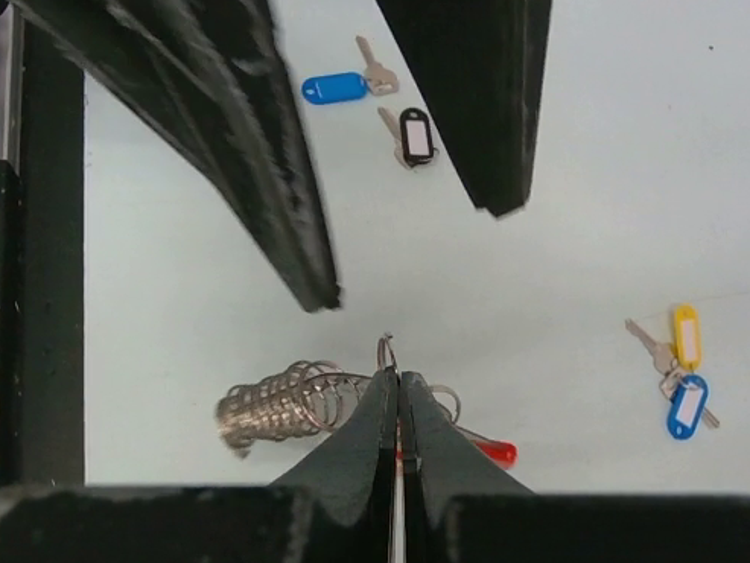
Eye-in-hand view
If a tool sweeps the silver key at pixel (382,79) leftward in the camera image, does the silver key at pixel (382,79) get closer to the blue tag at pixel (689,402)?
Options: yes | no
=> no
From the camera's angle, does the blue tag at pixel (689,402) head right if it's pushed away from the silver key at pixel (382,79)?
Options: yes | no
=> yes
Reading the image from its top edge downward, does the blue tag at pixel (689,402) come after the silver key at pixel (382,79)?
Options: no | yes
=> yes
